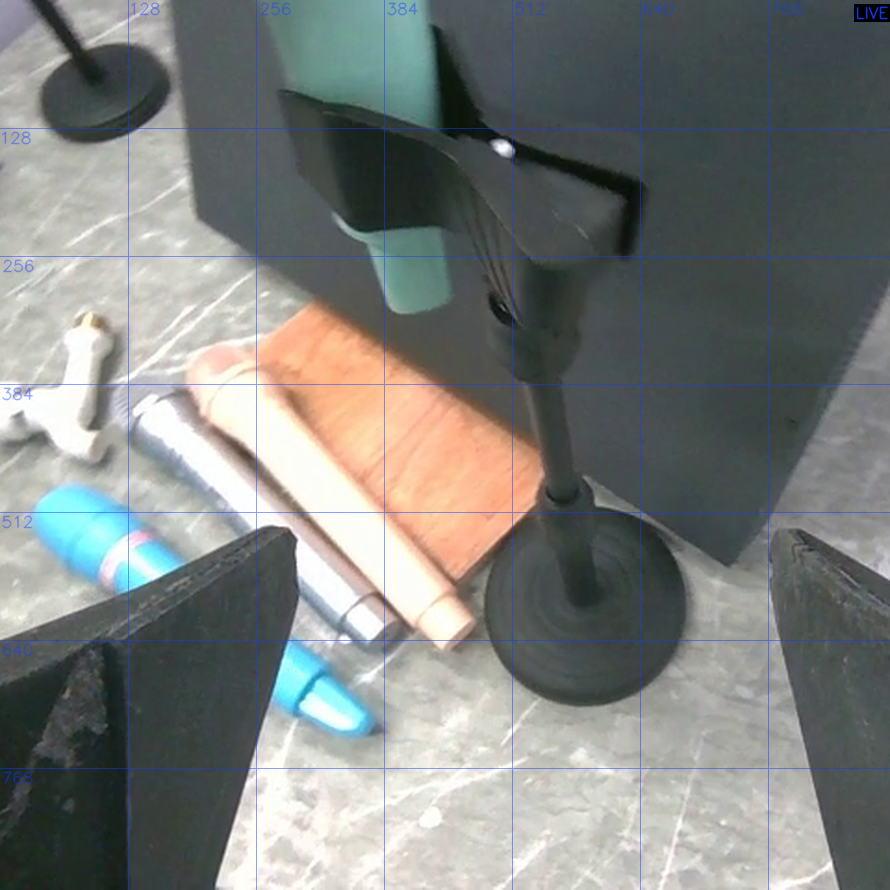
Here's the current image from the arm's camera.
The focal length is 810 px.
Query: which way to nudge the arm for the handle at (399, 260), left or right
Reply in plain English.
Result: To line up with the handle at (399, 260), the gripper must shift left.
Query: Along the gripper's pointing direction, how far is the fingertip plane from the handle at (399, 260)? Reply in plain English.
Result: In the pointing direction, the distance still to close between the jaws and the handle at (399, 260) is 0.089 m.
